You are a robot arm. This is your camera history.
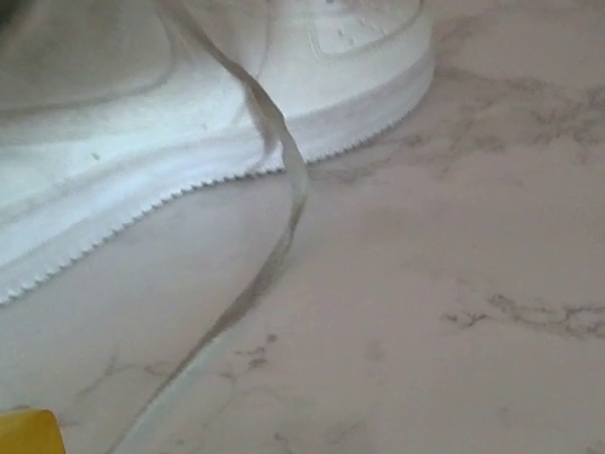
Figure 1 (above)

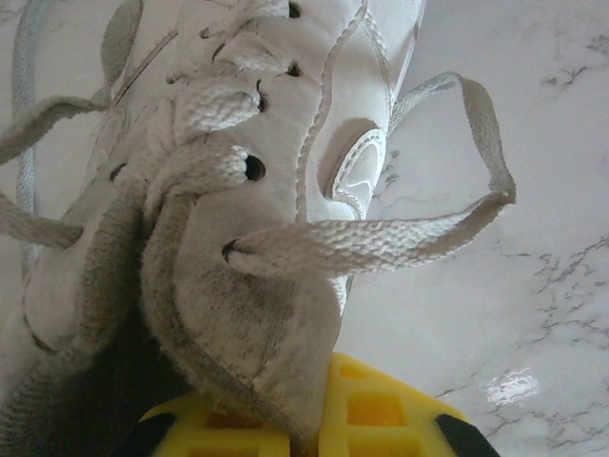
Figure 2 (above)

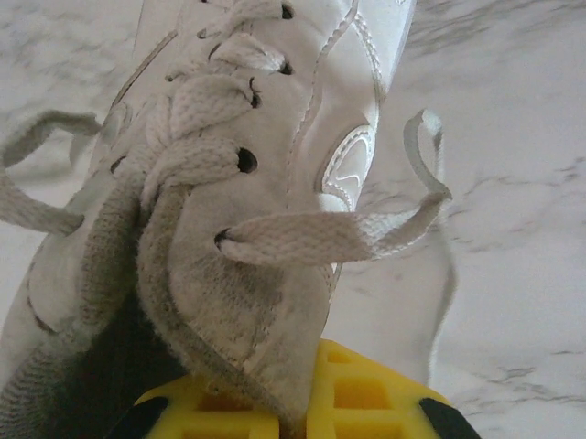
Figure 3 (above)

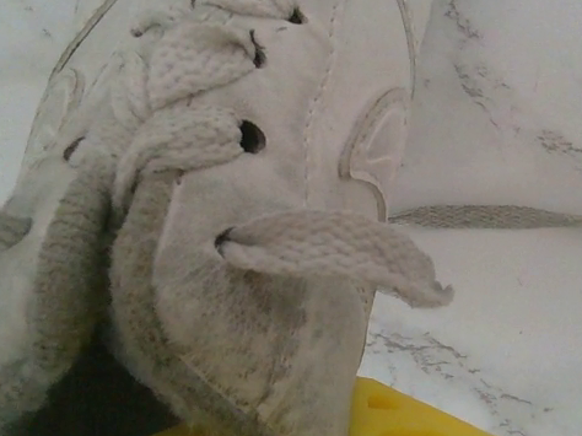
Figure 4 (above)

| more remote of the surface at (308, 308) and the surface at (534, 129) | the surface at (534, 129) |
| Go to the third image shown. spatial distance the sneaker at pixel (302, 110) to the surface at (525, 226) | 7.2 in |
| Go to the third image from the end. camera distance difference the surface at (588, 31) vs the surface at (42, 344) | 3.3 in |
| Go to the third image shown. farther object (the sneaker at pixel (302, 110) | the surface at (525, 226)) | the surface at (525, 226) |
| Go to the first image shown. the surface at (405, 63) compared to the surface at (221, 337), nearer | the surface at (221, 337) |
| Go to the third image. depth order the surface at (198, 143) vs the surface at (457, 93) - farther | the surface at (457, 93) |
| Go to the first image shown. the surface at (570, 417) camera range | 7.0 in |
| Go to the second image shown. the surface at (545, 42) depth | 5.8 in |
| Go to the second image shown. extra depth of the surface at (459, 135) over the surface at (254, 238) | 3.7 in |
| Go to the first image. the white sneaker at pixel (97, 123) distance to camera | 7.4 in |
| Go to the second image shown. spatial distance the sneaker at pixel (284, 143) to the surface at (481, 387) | 6.0 in |
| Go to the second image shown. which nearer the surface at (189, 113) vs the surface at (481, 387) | the surface at (189, 113) |
